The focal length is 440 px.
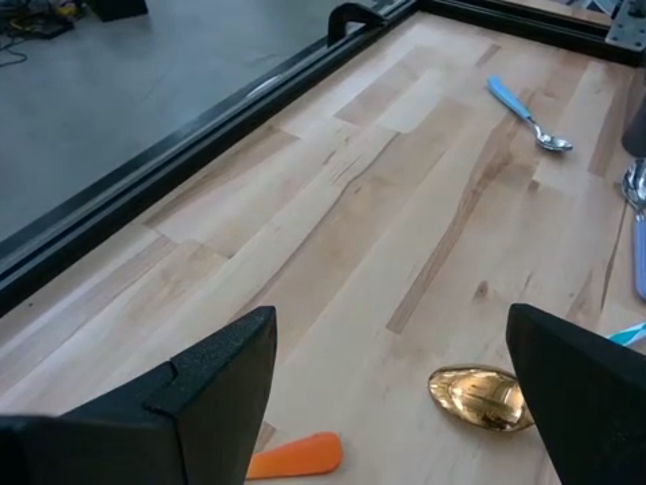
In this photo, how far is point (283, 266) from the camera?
1.134 feet

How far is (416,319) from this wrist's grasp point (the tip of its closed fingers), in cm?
21.0

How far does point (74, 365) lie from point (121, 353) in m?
0.029

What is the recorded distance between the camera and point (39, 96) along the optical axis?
2.325m

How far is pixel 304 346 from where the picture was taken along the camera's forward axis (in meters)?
0.298

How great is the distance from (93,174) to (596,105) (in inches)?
75.21

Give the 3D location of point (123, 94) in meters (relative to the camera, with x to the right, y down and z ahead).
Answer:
(-1.029, -0.762, 2.328)

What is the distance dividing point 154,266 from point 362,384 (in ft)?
0.609

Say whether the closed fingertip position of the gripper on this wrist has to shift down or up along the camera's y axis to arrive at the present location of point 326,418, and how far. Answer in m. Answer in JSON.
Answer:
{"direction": "down", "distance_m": 0.087}

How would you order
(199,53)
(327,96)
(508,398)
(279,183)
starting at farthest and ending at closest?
1. (199,53)
2. (327,96)
3. (279,183)
4. (508,398)

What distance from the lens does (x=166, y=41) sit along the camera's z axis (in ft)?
8.935

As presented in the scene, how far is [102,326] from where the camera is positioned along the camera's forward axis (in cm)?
31.2

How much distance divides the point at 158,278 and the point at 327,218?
14.3cm

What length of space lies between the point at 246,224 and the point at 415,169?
0.562ft

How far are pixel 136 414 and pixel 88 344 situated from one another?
28.2cm

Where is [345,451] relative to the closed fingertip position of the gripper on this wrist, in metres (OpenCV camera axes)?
(-0.005, 0.102, 0.143)

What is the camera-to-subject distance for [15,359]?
0.298m

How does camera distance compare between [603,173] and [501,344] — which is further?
[603,173]

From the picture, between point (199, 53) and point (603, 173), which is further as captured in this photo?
point (199, 53)

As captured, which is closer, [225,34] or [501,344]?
[501,344]

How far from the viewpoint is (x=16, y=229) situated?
5.580ft

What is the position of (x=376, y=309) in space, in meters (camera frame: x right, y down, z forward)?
(0.039, 0.049, 0.317)

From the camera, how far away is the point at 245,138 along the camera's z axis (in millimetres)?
458

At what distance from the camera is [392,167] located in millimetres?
425

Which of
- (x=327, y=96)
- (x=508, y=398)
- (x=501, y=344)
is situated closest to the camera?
(x=508, y=398)

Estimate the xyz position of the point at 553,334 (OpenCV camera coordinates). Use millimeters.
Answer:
(46, 18, 83)

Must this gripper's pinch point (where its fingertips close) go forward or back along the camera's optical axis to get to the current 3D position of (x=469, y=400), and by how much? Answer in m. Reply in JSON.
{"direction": "forward", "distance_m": 0.152}
